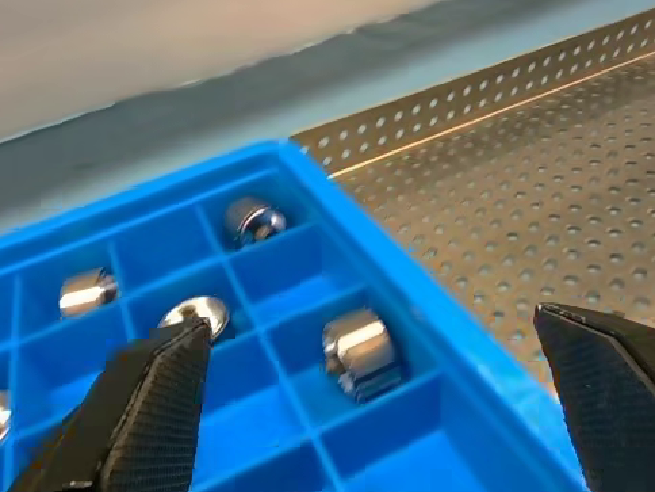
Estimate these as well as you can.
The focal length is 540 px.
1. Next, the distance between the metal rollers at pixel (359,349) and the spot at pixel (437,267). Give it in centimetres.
8.2 cm.
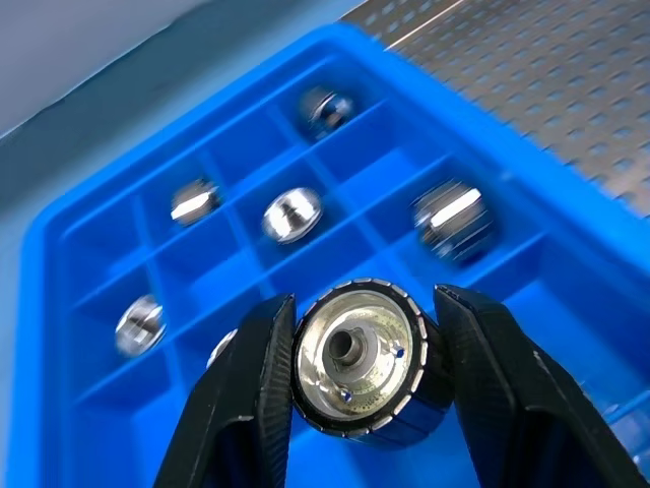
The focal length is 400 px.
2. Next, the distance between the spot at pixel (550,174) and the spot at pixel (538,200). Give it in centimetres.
1.0 cm.
